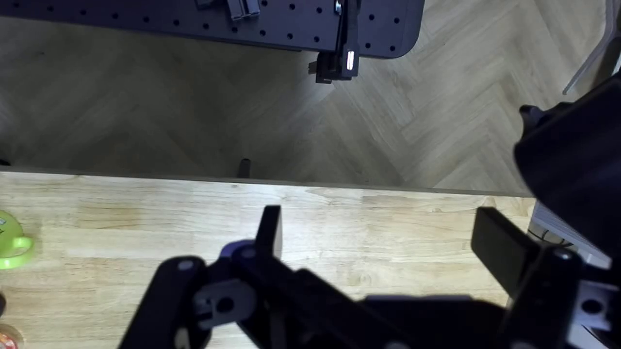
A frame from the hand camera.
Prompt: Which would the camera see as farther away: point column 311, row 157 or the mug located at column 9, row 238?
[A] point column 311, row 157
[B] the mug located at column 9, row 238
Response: A

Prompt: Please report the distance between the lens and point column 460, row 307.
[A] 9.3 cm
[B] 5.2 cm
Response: A

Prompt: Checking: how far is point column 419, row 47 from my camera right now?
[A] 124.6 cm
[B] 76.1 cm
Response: A

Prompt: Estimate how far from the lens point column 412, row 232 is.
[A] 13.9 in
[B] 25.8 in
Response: B

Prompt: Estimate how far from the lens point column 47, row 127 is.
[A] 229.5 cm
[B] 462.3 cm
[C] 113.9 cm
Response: C

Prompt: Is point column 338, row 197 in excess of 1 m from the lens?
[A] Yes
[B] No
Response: B

